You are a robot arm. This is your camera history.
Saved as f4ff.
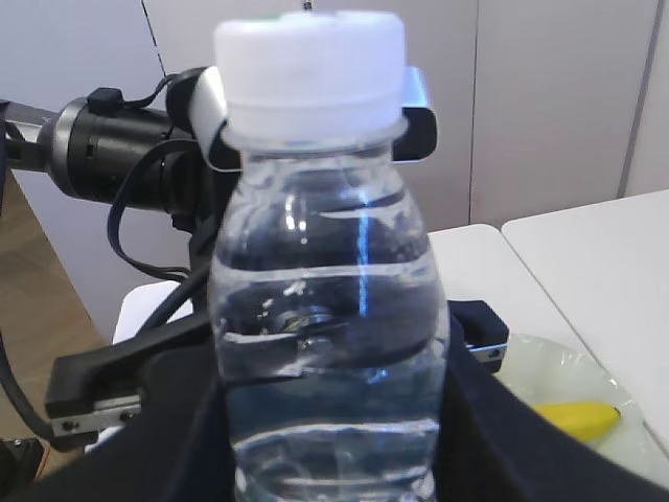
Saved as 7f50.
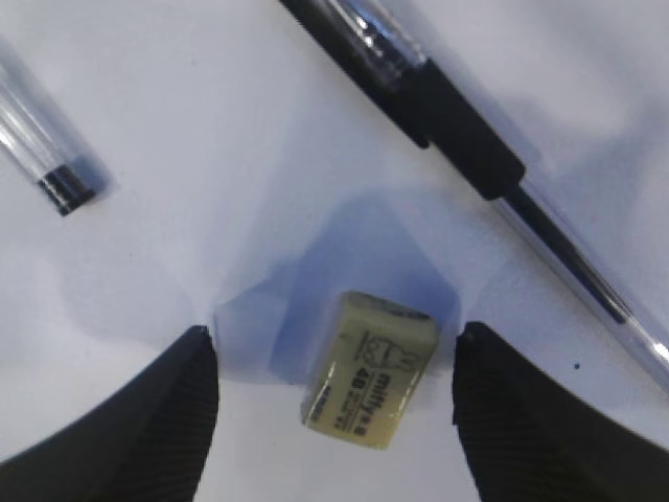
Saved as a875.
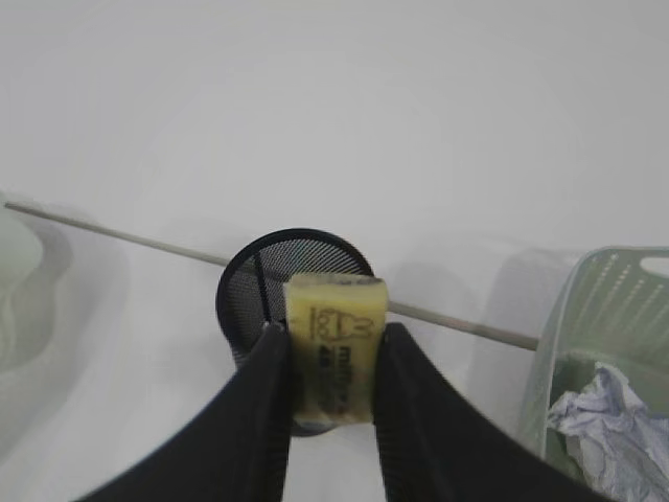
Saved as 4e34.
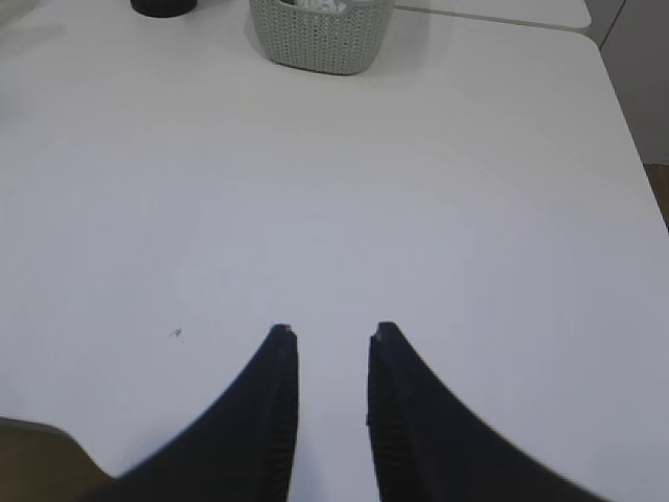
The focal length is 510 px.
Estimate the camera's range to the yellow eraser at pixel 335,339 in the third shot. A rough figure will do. About 0.1 m
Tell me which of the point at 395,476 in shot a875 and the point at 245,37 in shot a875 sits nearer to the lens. The point at 395,476 in shot a875
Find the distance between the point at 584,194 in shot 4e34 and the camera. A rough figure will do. About 0.5 m
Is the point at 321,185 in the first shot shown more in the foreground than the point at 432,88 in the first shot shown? Yes
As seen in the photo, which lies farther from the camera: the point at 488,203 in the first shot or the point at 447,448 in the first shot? The point at 488,203 in the first shot
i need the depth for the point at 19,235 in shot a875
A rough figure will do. About 0.4 m
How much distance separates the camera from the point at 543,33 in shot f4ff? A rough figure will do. About 1.3 m
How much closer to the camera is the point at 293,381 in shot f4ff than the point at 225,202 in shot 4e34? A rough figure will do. 0.4 m
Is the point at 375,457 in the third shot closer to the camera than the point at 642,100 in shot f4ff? Yes
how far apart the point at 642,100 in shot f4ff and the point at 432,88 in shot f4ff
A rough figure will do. About 0.6 m
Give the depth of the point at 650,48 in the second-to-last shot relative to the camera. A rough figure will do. About 0.6 m
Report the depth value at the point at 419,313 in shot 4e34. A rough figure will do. About 0.4 m
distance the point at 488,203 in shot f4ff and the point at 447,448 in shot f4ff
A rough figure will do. About 1.6 m
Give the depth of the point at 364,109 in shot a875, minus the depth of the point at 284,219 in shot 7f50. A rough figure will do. 0.4 m
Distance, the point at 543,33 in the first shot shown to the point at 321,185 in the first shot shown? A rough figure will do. About 1.4 m
